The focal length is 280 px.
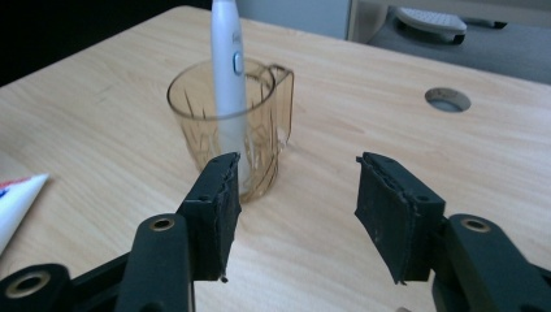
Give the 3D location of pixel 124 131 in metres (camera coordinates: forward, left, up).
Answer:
(0.329, 0.177, 0.028)

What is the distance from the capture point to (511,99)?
0.325 metres

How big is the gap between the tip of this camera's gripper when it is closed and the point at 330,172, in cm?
16.3

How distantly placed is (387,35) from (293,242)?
172.0 cm

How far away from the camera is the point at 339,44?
0.440m

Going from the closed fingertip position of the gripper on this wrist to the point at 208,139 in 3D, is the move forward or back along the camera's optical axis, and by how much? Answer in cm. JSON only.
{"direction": "forward", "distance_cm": 8.7}

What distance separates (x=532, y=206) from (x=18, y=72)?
1305mm

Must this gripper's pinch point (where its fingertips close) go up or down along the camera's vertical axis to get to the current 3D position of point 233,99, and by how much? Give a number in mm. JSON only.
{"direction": "up", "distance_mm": 45}

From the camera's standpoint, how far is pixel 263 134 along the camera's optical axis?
21.8 centimetres

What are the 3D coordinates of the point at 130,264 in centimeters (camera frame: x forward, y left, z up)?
(5.4, 2.8, -2.1)

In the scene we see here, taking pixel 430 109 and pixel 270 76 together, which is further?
pixel 430 109

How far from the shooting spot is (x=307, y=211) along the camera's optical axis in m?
0.241

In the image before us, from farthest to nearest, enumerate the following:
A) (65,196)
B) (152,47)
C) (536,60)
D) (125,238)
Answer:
1. (536,60)
2. (152,47)
3. (65,196)
4. (125,238)

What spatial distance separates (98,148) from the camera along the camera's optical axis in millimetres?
311

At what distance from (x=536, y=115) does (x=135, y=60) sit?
0.536 m

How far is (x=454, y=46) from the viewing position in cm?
149.1

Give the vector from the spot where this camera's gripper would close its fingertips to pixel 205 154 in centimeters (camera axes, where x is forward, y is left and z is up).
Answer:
(10.0, 6.1, 0.8)

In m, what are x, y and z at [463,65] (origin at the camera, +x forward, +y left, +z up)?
(1.364, -0.916, 0.438)

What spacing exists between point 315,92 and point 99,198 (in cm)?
26.4

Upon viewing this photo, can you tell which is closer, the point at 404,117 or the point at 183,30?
the point at 404,117

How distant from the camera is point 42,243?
23.6 centimetres

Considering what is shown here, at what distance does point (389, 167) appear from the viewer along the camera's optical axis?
3.45 inches

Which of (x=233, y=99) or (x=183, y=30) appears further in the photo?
(x=183, y=30)

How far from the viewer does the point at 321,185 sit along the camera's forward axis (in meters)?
0.259

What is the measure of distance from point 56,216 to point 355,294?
263 millimetres

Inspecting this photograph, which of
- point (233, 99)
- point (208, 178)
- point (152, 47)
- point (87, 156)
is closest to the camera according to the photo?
point (208, 178)

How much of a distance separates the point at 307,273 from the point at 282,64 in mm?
300
